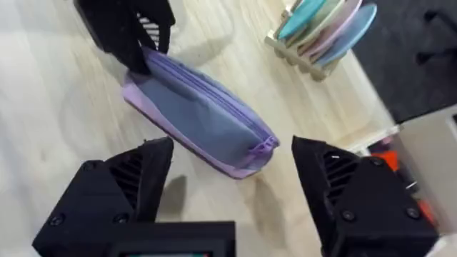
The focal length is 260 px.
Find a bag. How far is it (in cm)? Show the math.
Location: (186, 103)
Opposite edges: (150, 76), (267, 162)
Span in the image = √((267 - 150)² + (162 - 76)²) = 145 px
Actual span ≈ 18.2 cm
Depth = focal length × actual span / span in the image = 260 × 18.2 / 145 = 32.6 cm
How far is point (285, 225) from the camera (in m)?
0.376
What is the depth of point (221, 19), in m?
0.443
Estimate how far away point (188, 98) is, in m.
0.308
